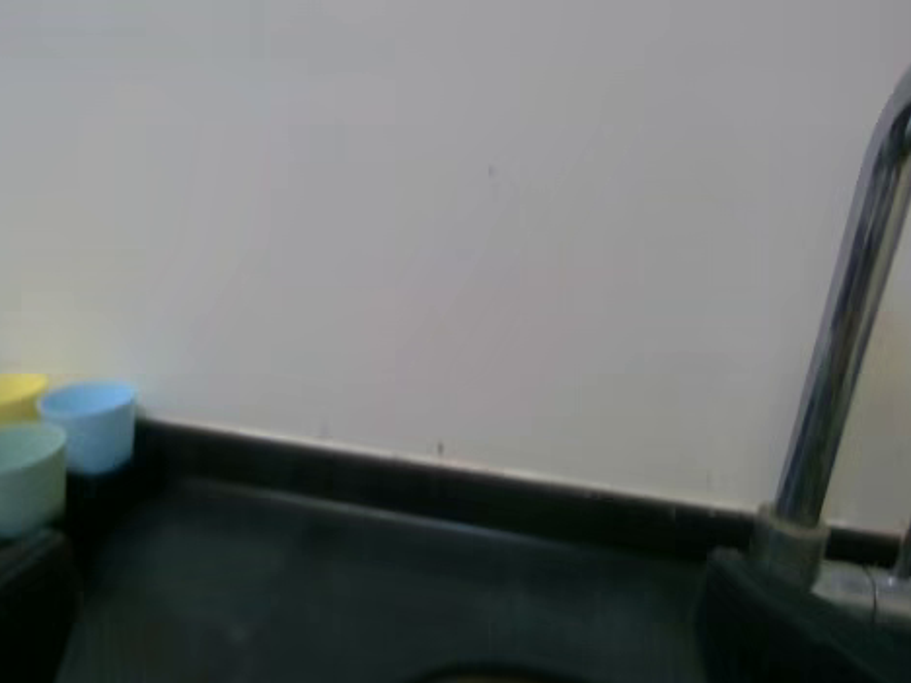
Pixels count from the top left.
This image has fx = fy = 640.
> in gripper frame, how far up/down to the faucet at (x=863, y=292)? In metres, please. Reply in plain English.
For the arm to point straight at the faucet at (x=863, y=292), its up/down shift in the gripper frame is 0.052 meters down.
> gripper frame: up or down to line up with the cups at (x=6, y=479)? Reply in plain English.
To aim directly at the cups at (x=6, y=479), the end effector must shift, in its own frame, down.
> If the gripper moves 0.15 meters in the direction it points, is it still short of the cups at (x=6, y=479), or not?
yep
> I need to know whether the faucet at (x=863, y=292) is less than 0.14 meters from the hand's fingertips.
nope
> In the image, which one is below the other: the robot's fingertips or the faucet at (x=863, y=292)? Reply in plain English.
In the image, the robot's fingertips are below the faucet at (x=863, y=292).
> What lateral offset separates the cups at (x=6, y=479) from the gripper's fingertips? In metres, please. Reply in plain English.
The horizontal offset in the image from the tool tip to the cups at (x=6, y=479) is 0.257 meters left.
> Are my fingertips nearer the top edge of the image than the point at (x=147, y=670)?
Yep.
